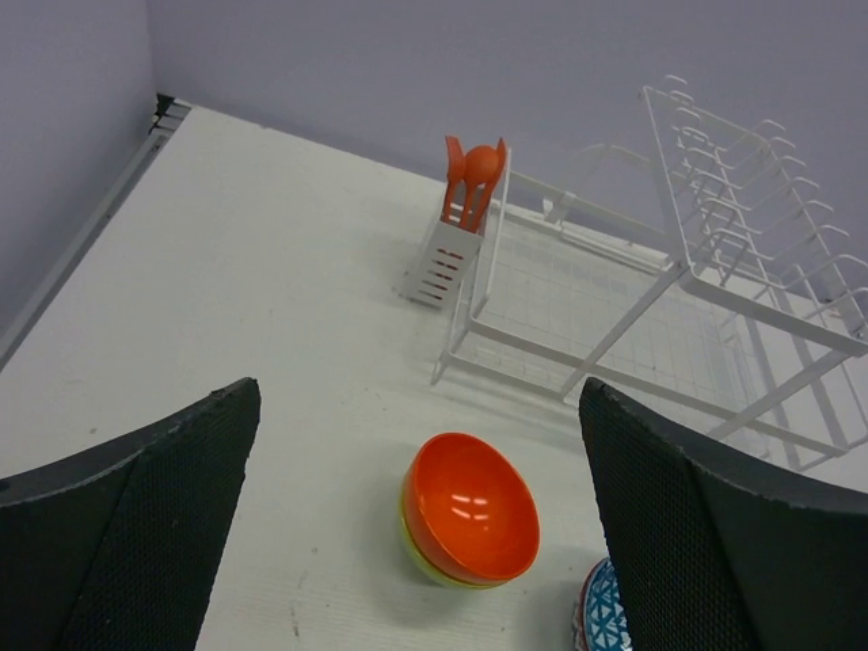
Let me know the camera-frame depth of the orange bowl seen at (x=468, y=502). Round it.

The depth is 42 centimetres.

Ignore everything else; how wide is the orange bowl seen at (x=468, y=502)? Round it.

About 11 centimetres across.

